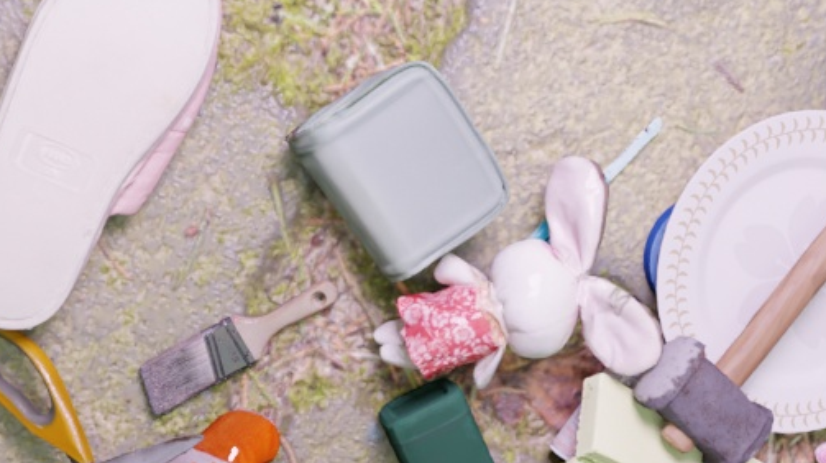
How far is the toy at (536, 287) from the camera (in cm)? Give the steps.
Edges: (372, 336), (663, 336)
True size parallel to the image plane ≈ 20.2 cm
Size in the image = 663 - 372 = 291 px
Focal length ≈ 1510 px
Depth = focal length · true size / size in the image = 1510 · 20.2 / 291 = 104.8 cm
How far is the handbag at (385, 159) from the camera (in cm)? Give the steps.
Edges: (348, 91), (456, 248)
True size parallel to the image plane ≈ 12.9 cm
Size in the image = √((456 - 348)² + (248 - 91)²) = 191 px
Depth = focal length · true size / size in the image = 1510 · 12.9 / 191 = 102.0 cm
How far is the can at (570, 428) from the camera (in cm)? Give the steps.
Edges: (549, 448), (624, 384)
True size parallel to the image plane ≈ 7.3 cm
Size in the image = √((624 - 549)² + (448 - 384)²) = 99 px
Depth = focal length · true size / size in the image = 1510 · 7.3 / 99 = 111.3 cm
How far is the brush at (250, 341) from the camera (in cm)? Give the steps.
Edges: (145, 394), (334, 287)
True size parallel to the image plane ≈ 15.1 cm
Size in the image = √((334 - 145)² + (394 - 287)²) = 217 px
Depth = focal length · true size / size in the image = 1510 · 15.1 / 217 = 105.1 cm
